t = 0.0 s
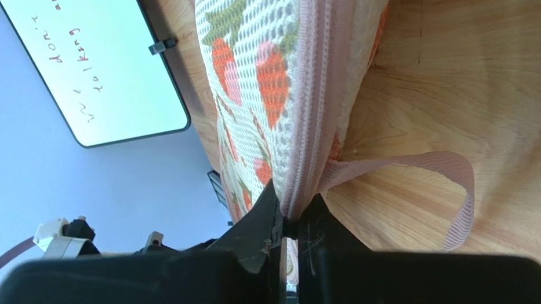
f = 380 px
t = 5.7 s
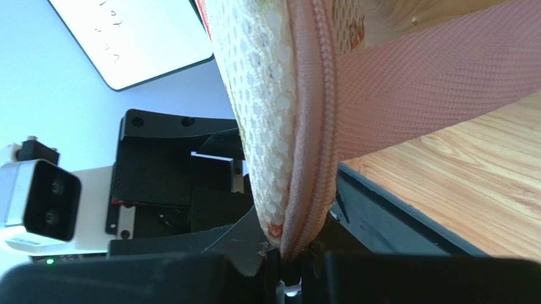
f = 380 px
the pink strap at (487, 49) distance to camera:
9.5 cm
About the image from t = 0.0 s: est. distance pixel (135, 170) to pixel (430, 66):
73.9 cm
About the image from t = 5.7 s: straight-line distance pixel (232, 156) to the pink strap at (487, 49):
20.2 cm
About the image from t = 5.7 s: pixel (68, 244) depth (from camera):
23.4 cm
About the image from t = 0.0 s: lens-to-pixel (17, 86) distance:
68.7 cm
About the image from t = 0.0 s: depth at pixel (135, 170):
79.5 cm
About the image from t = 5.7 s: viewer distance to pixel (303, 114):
7.9 cm
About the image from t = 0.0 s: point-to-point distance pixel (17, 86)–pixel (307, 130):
75.9 cm
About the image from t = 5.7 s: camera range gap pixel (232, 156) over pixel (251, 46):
19.6 cm
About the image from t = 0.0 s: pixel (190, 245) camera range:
87.1 cm
